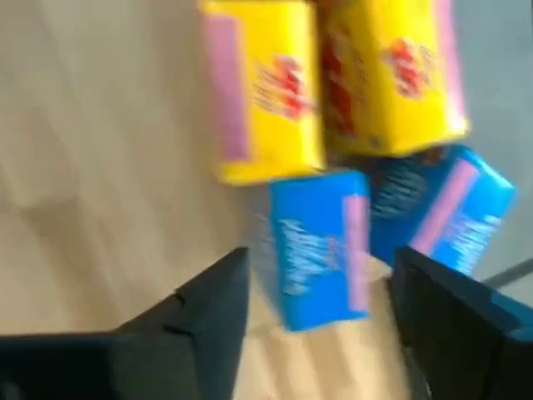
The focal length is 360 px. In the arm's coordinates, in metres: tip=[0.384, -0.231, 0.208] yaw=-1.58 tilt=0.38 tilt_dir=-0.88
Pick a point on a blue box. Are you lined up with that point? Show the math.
Blue box: pixel (314, 261)
Spot straight below the gripper: (286, 231)
Offset right in the picture ≈ 0.012 m
Offset up in the picture ≈ -0.014 m
Picture right, in the arm's axes = (cos(yaw), sin(yaw)) = (cos(-1.58), sin(-1.58)) = (-0.009, -1.000)
Picture up, in the arm's axes = (-sin(yaw), cos(yaw)) = (1.000, -0.009)
Move = offset right · picture right + offset up · picture up = 0.012 · (-0.009, -1.000) + (-0.014) · (1.000, -0.009) = (-0.014, -0.012) m
Target = tip + move = (0.384, -0.231) + (-0.014, -0.012) = (0.370, -0.243) m
Distance to move = √((-0.014)² + (-0.012)²) = 0.018 m
Lined up (within 0.02 m)? 0.018 < 0.02, so yes
